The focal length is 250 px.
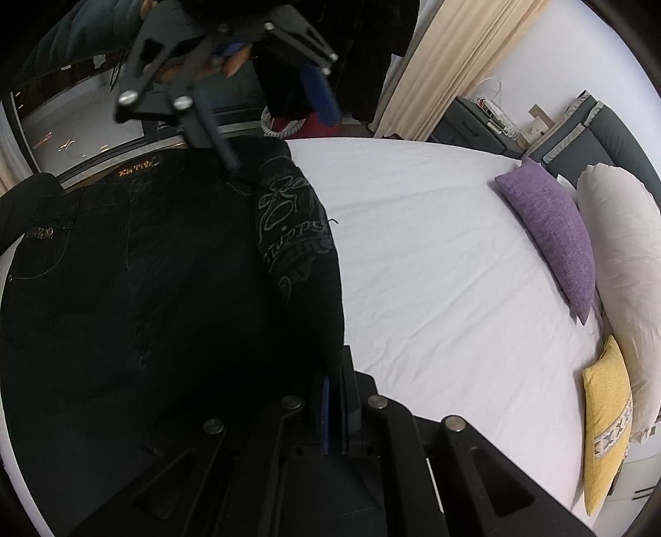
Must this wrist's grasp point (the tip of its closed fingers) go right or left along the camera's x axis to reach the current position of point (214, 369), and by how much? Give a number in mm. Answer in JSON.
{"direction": "left", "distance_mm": 90}

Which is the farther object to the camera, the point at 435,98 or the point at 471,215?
the point at 435,98

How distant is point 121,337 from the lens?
152 mm

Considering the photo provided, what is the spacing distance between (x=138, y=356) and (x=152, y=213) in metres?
0.135

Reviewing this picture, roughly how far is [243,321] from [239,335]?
0.037 ft

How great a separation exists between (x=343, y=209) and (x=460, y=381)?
24.5cm

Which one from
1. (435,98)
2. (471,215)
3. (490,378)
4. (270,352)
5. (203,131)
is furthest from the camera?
(435,98)

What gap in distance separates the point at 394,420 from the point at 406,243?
10.32 inches

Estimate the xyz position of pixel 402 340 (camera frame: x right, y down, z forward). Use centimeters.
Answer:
(7.3, 6.1, 24.9)

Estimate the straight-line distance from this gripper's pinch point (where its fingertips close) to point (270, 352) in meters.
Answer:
0.081

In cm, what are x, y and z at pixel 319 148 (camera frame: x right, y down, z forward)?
(-1.7, -19.4, 33.6)

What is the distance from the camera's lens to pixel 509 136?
1.016m

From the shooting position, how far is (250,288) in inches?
8.16

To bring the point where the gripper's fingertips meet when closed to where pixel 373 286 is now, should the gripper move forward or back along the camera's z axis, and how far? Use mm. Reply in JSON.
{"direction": "forward", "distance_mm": 135}

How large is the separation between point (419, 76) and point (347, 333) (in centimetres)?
133.2

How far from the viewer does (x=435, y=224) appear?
1.112ft

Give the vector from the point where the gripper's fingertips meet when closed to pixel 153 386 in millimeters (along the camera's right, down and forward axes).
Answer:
(-138, 44, 19)

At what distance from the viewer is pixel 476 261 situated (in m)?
0.340

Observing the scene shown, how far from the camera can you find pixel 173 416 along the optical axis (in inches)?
5.65

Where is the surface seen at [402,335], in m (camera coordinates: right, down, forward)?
(0.074, 0.055, 0.252)

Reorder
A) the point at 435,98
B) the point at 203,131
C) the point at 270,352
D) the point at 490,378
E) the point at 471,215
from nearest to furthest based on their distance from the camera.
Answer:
the point at 203,131
the point at 270,352
the point at 490,378
the point at 471,215
the point at 435,98

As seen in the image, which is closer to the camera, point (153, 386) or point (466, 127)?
point (153, 386)

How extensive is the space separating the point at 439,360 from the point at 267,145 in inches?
12.36

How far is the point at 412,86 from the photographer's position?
96.0 centimetres

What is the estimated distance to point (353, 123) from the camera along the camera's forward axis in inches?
49.32

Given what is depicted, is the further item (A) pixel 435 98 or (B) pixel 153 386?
(A) pixel 435 98

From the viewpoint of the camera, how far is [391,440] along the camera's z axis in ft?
0.198
